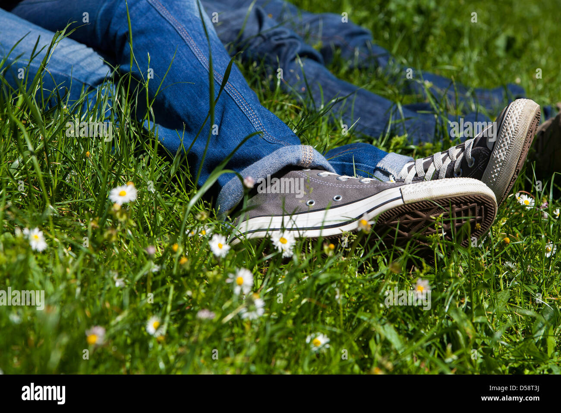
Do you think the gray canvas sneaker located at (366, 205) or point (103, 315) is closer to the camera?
Point (103, 315)
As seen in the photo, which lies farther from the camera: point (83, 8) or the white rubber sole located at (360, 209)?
Point (83, 8)
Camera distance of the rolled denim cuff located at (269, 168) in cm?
67.7 cm
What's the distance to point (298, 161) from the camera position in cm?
69.1 cm
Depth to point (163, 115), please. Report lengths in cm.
73.1 cm
